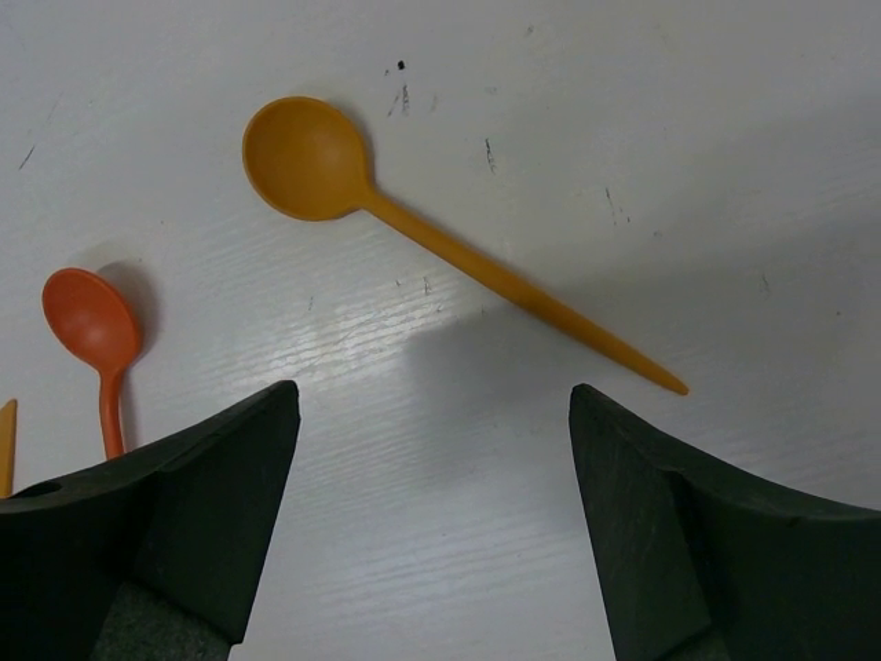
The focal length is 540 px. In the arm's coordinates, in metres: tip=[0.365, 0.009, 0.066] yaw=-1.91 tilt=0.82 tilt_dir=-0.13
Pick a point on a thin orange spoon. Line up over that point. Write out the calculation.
Thin orange spoon: pixel (415, 222)
Going straight down, the gripper lands at: (468, 369)
Gap right in the image ≈ -0.018 m
Gap up in the image ≈ 0.053 m
Image right, in the arm's axes = (cos(yaw), sin(yaw)) = (cos(-1.91), sin(-1.91)) = (-0.333, -0.943)
Image up, in the arm's axes = (-sin(yaw), cos(yaw)) = (0.943, -0.333)
Move = gap right × image right + gap up × image up = -0.018 × (-0.333, -0.943) + 0.053 × (0.943, -0.333) = (0.056, -0.001) m
Target = tip + move = (0.365, 0.009) + (0.056, -0.001) = (0.421, 0.008) m
Length of the move = √(0.056² + (-0.001)²) = 0.056 m
Lined up to begin with (within 0.02 m)? 0.056 ≥ 0.02, so no
